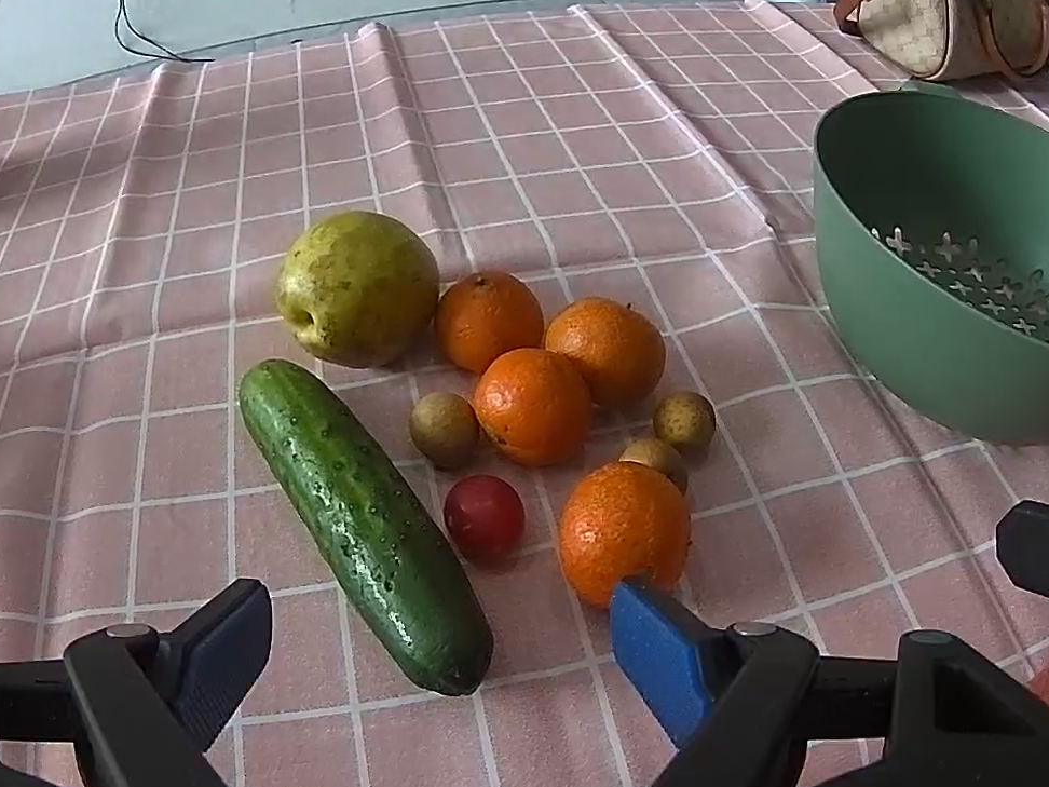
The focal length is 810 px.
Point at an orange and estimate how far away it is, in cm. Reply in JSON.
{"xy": [625, 516], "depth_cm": 23.4}
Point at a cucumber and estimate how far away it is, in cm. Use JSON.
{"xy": [391, 559], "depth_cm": 24.0}
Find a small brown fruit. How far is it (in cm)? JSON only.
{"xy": [445, 428], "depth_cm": 29.1}
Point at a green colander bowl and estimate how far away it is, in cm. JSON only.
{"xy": [996, 276], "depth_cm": 35.6}
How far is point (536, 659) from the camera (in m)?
0.249
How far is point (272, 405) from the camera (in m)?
0.287
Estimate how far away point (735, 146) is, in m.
0.450
